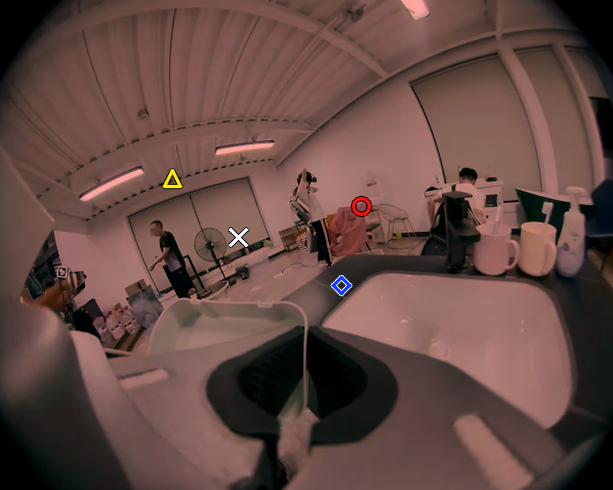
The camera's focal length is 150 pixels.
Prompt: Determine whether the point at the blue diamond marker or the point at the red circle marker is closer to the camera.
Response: The point at the blue diamond marker.

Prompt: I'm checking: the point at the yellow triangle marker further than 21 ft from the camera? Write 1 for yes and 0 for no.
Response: 0

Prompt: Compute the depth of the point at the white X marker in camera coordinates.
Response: Approximately 13.8 ft.

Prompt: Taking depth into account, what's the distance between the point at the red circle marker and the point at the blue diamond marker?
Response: Approximately 6.8 ft.

